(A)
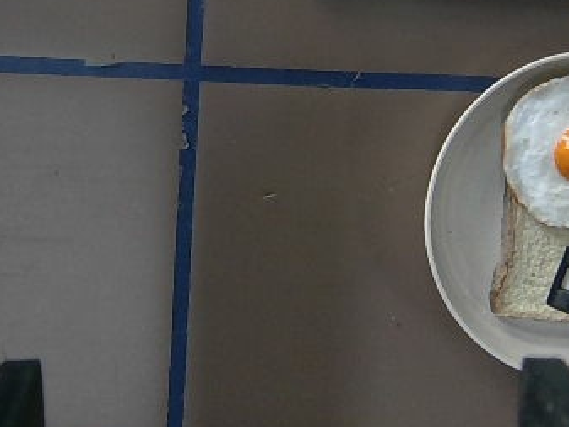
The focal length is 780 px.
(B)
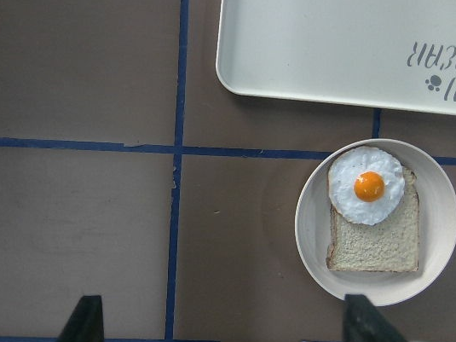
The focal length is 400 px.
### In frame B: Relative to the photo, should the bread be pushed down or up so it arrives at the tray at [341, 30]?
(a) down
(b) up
(b) up

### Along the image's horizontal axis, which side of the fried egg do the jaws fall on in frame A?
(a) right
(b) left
(b) left

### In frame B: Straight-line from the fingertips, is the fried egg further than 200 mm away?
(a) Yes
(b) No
(a) Yes

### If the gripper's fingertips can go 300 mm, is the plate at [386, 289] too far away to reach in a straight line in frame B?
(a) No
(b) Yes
(b) Yes

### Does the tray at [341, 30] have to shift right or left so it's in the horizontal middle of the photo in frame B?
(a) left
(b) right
(a) left

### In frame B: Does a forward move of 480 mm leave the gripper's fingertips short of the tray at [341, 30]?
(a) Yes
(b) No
(b) No

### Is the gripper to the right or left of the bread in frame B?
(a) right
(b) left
(b) left

